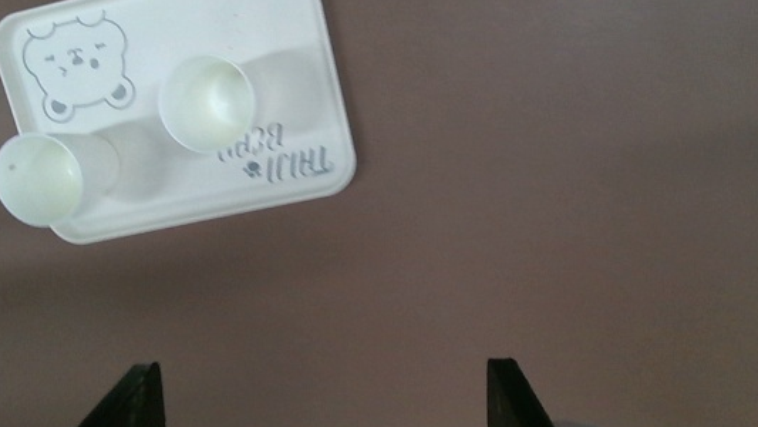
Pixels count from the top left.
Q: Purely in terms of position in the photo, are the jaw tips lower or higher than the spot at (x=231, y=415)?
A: higher
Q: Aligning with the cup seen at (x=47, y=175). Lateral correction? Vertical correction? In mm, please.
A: 248 millimetres to the left; 21 millimetres up
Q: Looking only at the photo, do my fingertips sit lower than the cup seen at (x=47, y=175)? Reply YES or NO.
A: YES
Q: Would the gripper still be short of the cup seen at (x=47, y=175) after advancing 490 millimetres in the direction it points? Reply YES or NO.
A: NO
